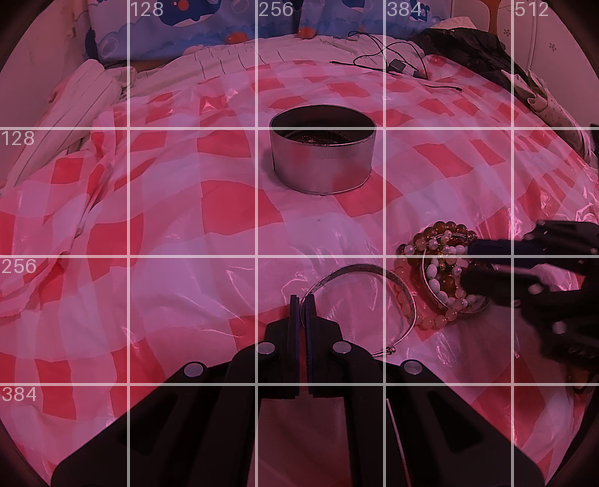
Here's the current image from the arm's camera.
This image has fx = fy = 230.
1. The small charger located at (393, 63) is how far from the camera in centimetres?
49.5 cm
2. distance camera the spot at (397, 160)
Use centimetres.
21.1 cm
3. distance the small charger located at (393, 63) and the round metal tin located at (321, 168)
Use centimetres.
64.2 cm
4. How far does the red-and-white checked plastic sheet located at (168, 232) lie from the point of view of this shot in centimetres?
13.8 cm
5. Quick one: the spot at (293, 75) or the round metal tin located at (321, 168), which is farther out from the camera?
the spot at (293, 75)
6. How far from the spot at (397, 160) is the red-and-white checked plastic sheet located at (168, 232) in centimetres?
21.7 cm
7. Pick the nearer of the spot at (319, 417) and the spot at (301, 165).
the spot at (319, 417)
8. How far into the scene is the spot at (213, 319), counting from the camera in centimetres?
12.2 cm
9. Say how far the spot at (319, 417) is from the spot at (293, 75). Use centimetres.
52.3 cm
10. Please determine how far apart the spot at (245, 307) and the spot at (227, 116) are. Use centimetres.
26.9 cm
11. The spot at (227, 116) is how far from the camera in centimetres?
27.6 cm
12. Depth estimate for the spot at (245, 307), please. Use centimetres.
12.7 cm
